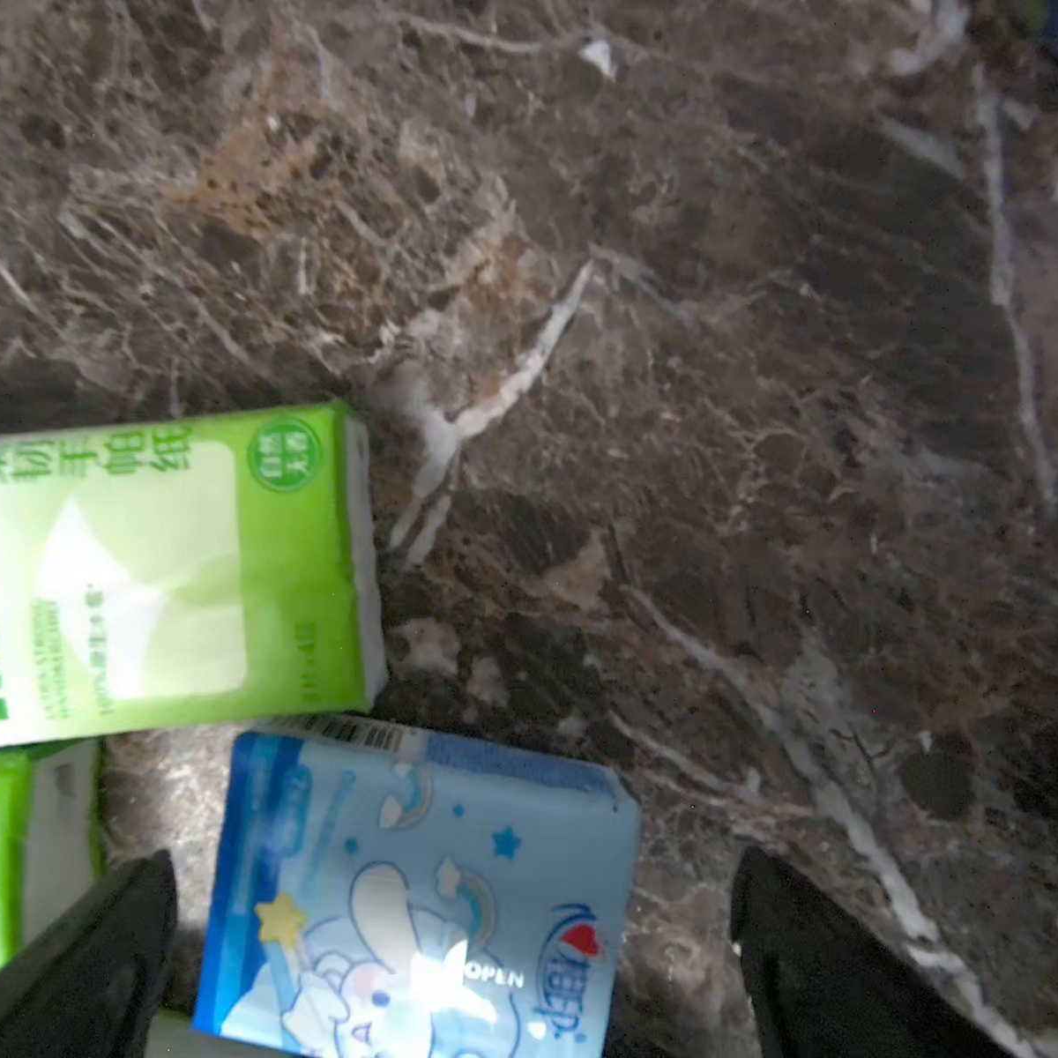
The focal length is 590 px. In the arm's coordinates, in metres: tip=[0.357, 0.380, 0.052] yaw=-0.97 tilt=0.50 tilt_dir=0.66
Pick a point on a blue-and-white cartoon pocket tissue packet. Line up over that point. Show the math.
Blue-and-white cartoon pocket tissue packet: at (422, 879)
Going straight down, the gripper lands at: (451, 861)
Offset right in the picture ≈ -0.005 m
Offset up in the picture ≈ -0.002 m
Picture right, in the arm's axes = (cos(yaw), sin(yaw)) = (cos(-0.97), sin(-0.97)) = (0.565, -0.825)
Picture up, in the arm's axes = (-sin(yaw), cos(yaw)) = (0.825, 0.565)
Move = offset right × picture right + offset up × picture up = -0.005 × (0.565, -0.825) + (-0.002) × (0.825, 0.565) = (-0.004, 0.003) m
Goal = tip + move = (0.357, 0.380) + (-0.004, 0.003) = (0.353, 0.383) m
Distance to move = √((-0.004)² + 0.003²) = 0.005 m
Lined up already (within 0.02 m)? 0.005 < 0.02, so yes
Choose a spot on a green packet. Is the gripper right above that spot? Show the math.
Green packet: at (164, 575)
Going straight down, the gripper lands at: (451, 861)
Offset right in the picture ≈ -0.049 m
Offset up in the picture ≈ 0.046 m
Picture right, in the arm's axes = (cos(yaw), sin(yaw)) = (cos(-0.97), sin(-0.97)) = (0.565, -0.825)
Picture up, in the arm's axes = (-sin(yaw), cos(yaw)) = (0.825, 0.565)
Move = offset right × picture right + offset up × picture up = -0.049 × (0.565, -0.825) + 0.046 × (0.825, 0.565) = (0.010, 0.066) m
Goal = tip + move = (0.357, 0.380) + (0.010, 0.066) = (0.367, 0.446) m
Distance to move = √(0.010² + 0.066²) = 0.067 m
Lined up (within 0.02 m)? 0.067 ≥ 0.02, so no
